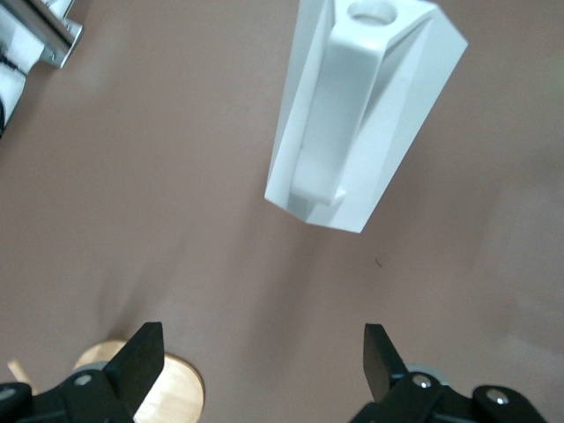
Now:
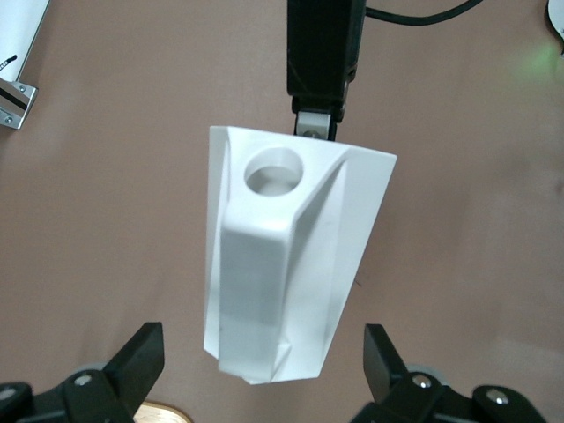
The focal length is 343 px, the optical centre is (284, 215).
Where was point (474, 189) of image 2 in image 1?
[506, 186]
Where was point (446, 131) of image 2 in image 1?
[485, 124]
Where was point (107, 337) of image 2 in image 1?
[126, 284]
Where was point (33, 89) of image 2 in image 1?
[79, 27]
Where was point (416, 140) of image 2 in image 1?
[454, 129]
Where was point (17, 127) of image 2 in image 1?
[59, 66]
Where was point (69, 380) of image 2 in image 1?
on the gripper
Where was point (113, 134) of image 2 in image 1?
[153, 84]
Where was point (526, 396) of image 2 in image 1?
[528, 395]
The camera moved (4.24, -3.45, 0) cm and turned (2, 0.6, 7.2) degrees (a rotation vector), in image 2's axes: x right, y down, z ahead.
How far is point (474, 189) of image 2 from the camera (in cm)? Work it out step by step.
Same point in image 1: (506, 186)
Lens distortion: small
With the camera's turn undone = (506, 186) rotated by (-2, -0.6, -7.2) degrees = (496, 171)
Shift in x = 496 - 474 = 22 px
Pixels from centre = 496 - 284 = 212 px
Depth = (focal length * move right - pixels from centre * move ahead) / shift = (343 * 4.24 - 212 * 0) / 22 = (1454.32 - 0) / 22 = 1454.32 / 22 = 66.1 cm
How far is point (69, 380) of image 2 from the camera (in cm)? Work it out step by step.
Same point in image 1: it moves with the camera, so can't triangulate
Depth by eye: about 10.5 cm
